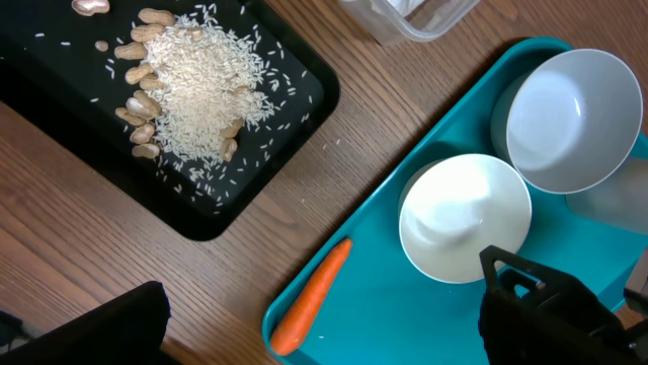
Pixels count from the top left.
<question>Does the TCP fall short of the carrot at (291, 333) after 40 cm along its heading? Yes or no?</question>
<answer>no</answer>
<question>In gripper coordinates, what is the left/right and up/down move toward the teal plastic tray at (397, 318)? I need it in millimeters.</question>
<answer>It's 80 mm to the right and 220 mm down in the gripper's frame.</answer>
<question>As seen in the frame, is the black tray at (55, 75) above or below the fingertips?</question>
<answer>In the frame, the black tray at (55, 75) is above the fingertips.</answer>
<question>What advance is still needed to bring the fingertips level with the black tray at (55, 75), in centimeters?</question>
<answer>21.6 cm from the fingertips.</answer>
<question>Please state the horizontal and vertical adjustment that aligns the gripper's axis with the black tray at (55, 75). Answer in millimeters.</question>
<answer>To center the black tray at (55, 75) on the tool axis, the gripper moves 228 mm to the left and 33 mm up.</answer>
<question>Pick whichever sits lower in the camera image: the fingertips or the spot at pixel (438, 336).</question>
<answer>The spot at pixel (438, 336) is lower in the camera image.</answer>
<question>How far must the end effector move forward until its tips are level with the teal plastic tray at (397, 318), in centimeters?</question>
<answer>Approximately 18.7 cm.</answer>
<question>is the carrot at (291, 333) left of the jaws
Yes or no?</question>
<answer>yes</answer>
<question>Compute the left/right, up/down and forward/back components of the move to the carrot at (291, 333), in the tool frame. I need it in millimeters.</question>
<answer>The fingertips will meet the carrot at (291, 333) after a gripper-frame move of 33 mm to the left, 201 mm down and 153 mm forward.</answer>
